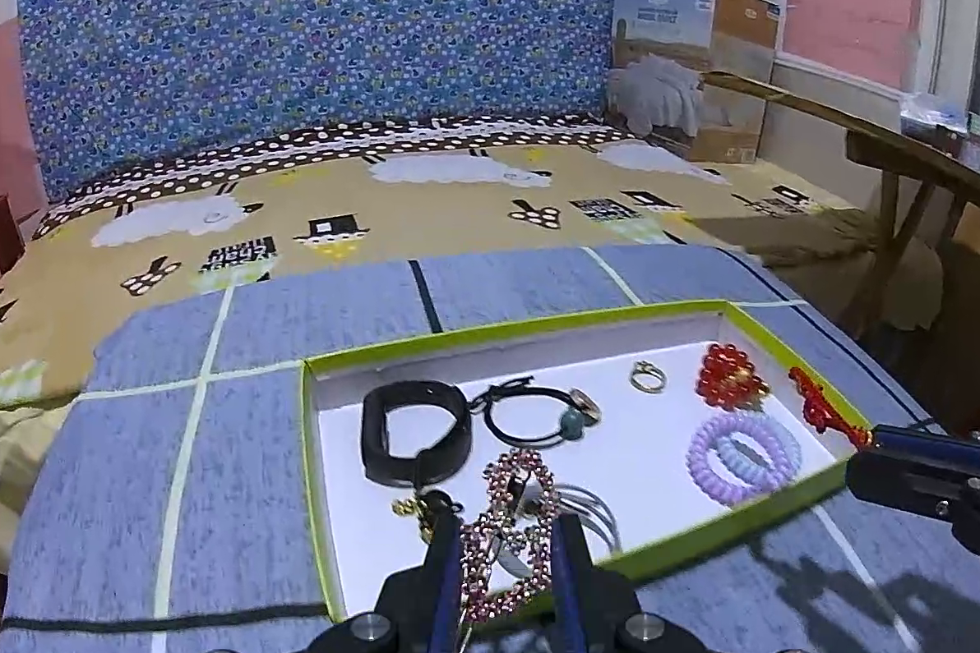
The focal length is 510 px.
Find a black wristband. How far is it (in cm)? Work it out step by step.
Pixel: (436, 462)
Opposite edges: (361, 435), (471, 435)
Apparent size = 471 - 361 = 110 px
Physical size ~ 5.1 cm
Distance = focal length * physical size / apparent size = 510 * 5.1 / 110 = 23.6 cm
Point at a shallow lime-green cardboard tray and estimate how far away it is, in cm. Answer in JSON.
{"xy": [674, 551], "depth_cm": 18.1}
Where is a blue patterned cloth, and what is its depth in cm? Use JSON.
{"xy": [231, 6], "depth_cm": 81.2}
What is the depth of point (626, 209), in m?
0.765
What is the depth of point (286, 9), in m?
0.881
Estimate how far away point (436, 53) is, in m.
1.114
